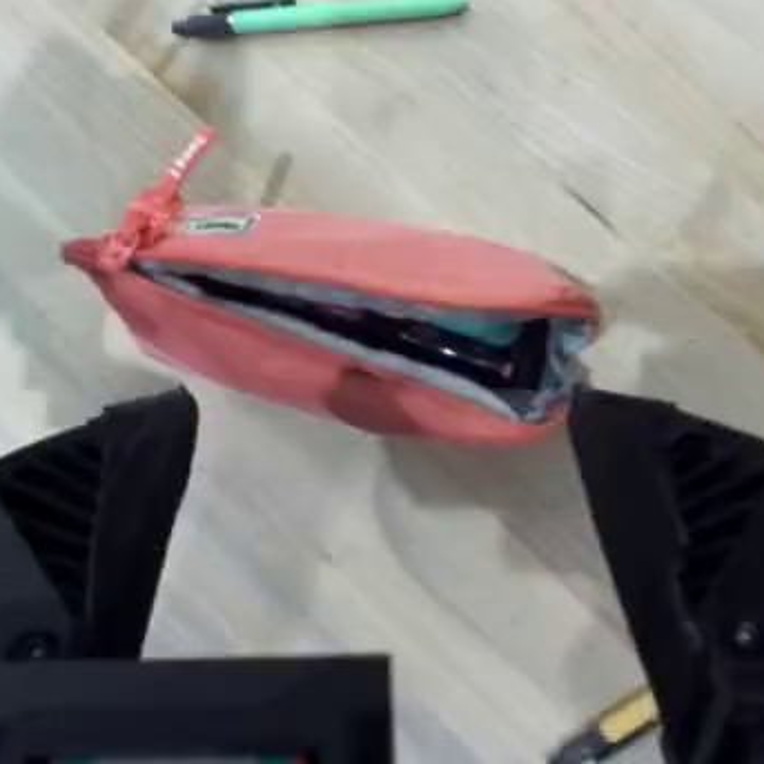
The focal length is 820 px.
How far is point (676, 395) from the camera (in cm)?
36.2
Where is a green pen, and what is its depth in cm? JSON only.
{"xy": [261, 16], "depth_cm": 39.0}
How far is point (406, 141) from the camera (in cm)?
38.5
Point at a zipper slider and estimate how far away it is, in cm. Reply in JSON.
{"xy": [152, 214], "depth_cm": 32.2}
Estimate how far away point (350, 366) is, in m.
0.316
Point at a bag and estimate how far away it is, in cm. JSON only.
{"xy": [399, 328], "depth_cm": 32.3}
